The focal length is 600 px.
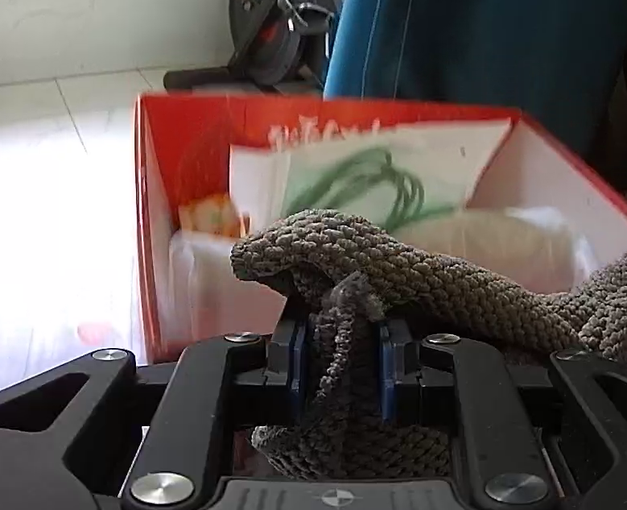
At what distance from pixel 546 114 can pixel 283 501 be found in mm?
593

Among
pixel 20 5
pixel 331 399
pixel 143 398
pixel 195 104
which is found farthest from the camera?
pixel 20 5

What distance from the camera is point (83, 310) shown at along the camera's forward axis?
0.397 metres

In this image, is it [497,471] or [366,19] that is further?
[366,19]

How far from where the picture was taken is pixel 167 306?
0.807ft

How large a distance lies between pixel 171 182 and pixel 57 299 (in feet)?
0.388

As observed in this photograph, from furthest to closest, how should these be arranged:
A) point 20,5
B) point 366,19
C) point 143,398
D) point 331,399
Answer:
point 20,5 → point 366,19 → point 331,399 → point 143,398

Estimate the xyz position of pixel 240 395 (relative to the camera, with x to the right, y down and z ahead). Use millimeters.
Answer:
(-12, 23, 98)

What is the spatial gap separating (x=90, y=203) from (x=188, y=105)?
16.0 cm

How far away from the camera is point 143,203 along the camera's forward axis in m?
0.292

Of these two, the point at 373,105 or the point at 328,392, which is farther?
the point at 373,105

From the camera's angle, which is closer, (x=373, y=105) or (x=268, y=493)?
(x=268, y=493)

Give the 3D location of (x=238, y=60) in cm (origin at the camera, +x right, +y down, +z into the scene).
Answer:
(-24.7, -62.4, 187.0)

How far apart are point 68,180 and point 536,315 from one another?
1473mm

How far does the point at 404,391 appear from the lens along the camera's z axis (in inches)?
3.96

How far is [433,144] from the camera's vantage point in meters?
0.322

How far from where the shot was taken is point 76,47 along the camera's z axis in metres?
1.856

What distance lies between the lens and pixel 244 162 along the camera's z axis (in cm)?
28.8

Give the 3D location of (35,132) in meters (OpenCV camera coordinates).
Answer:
(-0.803, -0.327, 1.575)

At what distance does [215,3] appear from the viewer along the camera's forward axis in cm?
201.0

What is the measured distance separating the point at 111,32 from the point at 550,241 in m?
1.926

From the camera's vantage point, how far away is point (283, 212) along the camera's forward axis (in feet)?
1.004

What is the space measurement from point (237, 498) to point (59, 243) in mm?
430
